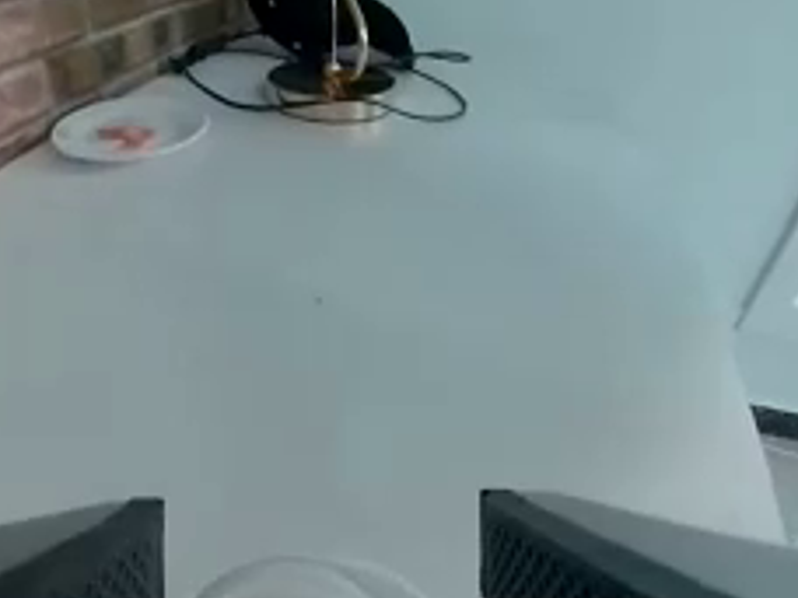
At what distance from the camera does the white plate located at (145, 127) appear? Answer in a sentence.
The white plate located at (145, 127) is at a depth of 49.6 centimeters.
